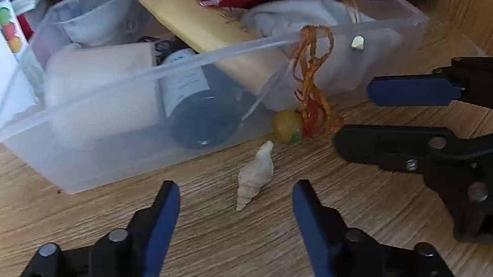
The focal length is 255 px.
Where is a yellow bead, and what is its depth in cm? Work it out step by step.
Location: (285, 131)
Edge pixels: (287, 110), (287, 143)
Span in the image = 143 − 110 = 33 px
Physical span ≈ 1.9 cm
Depth = focal length × physical span / span in the image = 255 × 1.9 / 33 = 14.7 cm
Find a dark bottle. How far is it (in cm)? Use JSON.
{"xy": [196, 103], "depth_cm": 11.7}
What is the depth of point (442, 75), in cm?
10.8
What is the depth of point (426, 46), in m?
0.23
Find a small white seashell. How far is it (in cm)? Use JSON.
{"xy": [255, 174], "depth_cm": 13.5}
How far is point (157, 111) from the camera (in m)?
0.11
